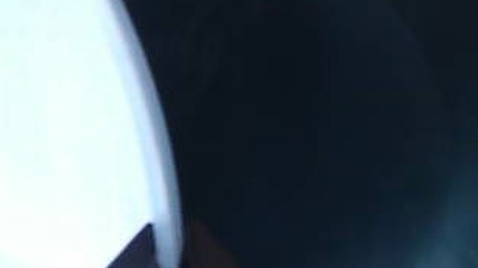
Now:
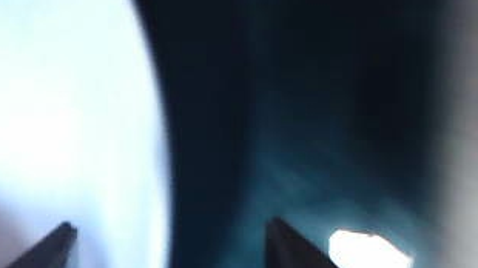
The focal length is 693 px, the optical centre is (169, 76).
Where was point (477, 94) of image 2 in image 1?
out of view
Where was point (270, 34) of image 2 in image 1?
out of view
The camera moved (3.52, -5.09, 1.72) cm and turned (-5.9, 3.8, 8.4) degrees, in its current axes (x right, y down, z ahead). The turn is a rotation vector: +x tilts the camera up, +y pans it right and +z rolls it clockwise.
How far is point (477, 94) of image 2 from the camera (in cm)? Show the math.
Same point in image 1: out of view, so can't triangulate
Depth ≈ 13.8 cm
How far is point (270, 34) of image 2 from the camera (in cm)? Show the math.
Same point in image 1: out of view, so can't triangulate
Depth ≈ 15.7 cm
